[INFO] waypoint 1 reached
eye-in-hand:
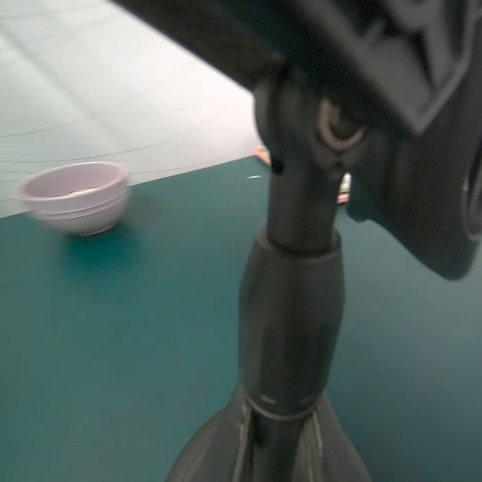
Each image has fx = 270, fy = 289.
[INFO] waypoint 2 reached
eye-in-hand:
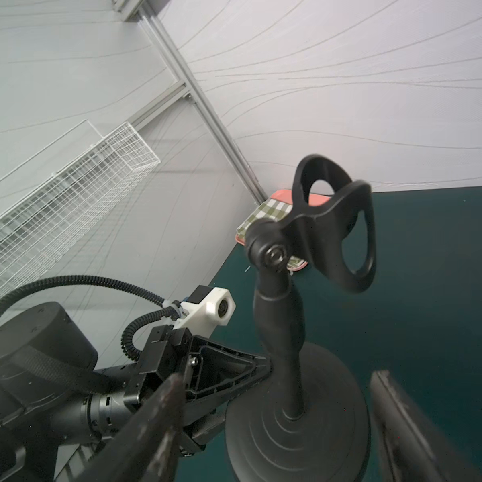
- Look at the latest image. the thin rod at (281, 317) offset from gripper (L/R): Right 4 mm
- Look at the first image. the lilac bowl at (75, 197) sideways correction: Left 232 mm
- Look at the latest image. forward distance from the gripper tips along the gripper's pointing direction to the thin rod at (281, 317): 39 mm
